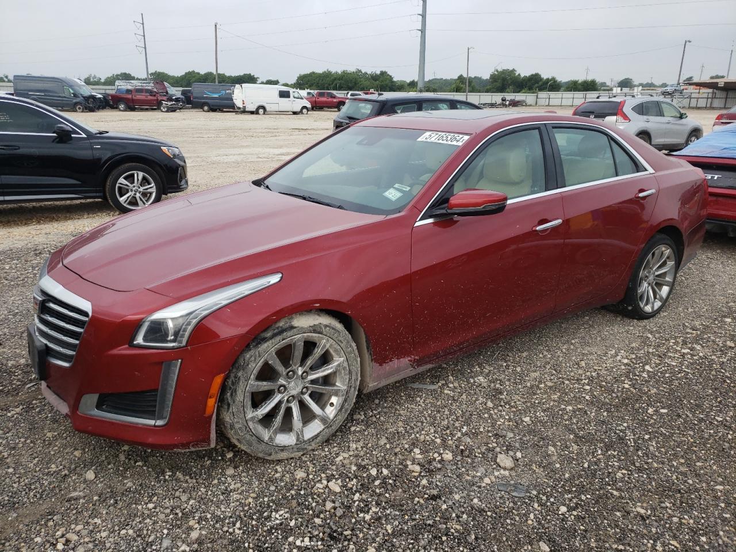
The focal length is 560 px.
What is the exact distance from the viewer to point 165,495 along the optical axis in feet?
8.24

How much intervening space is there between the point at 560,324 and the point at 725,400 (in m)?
1.29

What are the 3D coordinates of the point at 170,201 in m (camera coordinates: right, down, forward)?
(-1.33, -0.50, 3.77)

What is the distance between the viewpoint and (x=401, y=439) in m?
2.96

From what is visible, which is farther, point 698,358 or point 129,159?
point 129,159

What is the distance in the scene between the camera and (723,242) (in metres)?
6.98

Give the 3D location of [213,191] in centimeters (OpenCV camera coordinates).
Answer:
(-109, -60, 395)

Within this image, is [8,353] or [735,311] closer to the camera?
[8,353]

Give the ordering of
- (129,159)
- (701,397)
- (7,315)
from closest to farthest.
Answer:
(701,397), (7,315), (129,159)

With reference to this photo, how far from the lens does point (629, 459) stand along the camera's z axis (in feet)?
9.20

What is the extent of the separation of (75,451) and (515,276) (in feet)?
8.42

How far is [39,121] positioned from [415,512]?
7.44 metres

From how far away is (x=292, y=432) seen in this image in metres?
2.74

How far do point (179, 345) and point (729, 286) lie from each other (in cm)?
522

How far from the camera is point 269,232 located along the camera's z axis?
2.85 m

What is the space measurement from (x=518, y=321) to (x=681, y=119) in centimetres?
1581

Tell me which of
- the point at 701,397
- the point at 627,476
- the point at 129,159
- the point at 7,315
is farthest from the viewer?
the point at 129,159

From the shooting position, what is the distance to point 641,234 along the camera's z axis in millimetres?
4121

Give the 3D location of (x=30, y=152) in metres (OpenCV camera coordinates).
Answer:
(-4.39, -1.60, 7.28)

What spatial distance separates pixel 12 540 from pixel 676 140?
1802cm

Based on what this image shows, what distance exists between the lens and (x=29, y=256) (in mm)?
5844

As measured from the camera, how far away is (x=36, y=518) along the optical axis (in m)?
2.35

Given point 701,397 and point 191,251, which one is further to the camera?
point 701,397
